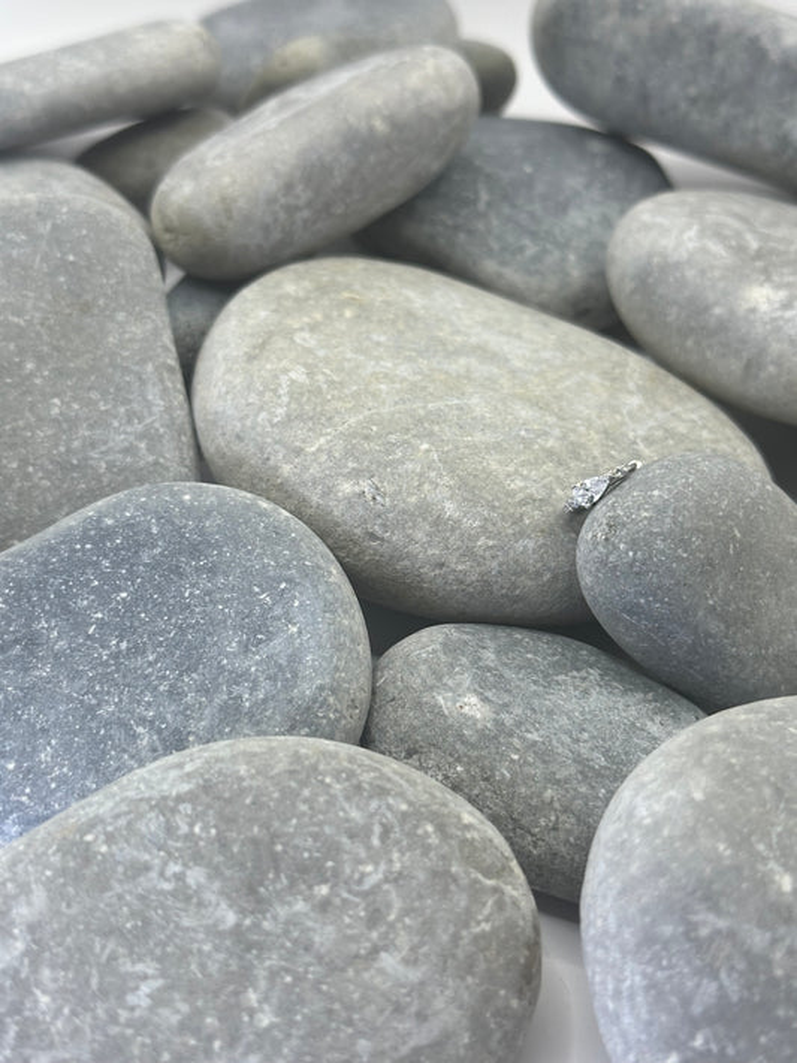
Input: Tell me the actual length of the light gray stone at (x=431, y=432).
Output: Roughly 9.3 centimeters
